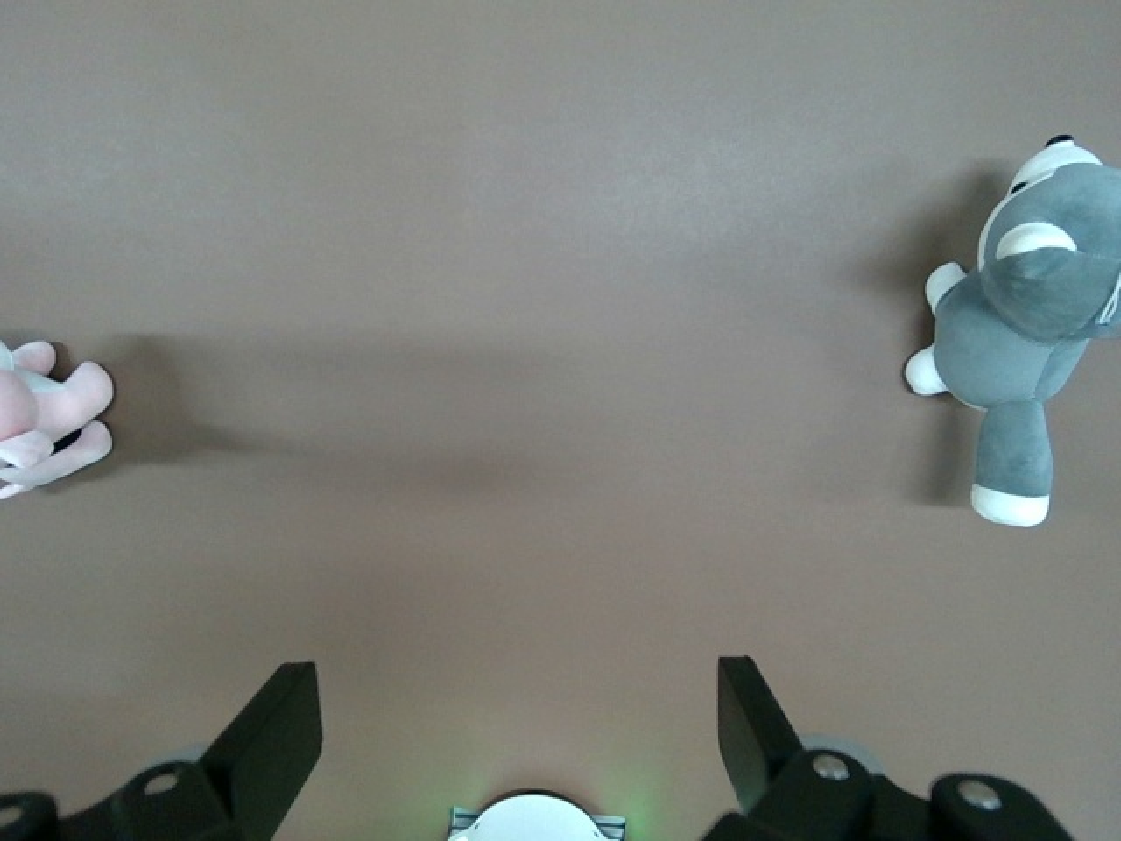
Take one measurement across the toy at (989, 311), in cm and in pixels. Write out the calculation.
Actual size ≈ 12.1 cm
Edge pixels: (925, 285), (1082, 349)
Size in pixels = √((1082 − 925)² + (349 − 285)²) = 170 px
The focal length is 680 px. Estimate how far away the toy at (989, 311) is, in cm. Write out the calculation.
Depth = focal length × actual size / size in pixels = 680 × 12.1 / 170 = 48.4 cm
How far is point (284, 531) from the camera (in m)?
0.636
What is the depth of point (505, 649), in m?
0.658
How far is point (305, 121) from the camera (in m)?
0.550
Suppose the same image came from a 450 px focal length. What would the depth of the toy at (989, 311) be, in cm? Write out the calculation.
Depth = focal length × actual size / size in pixels = 450 × 12.1 / 170 = 32.0 cm
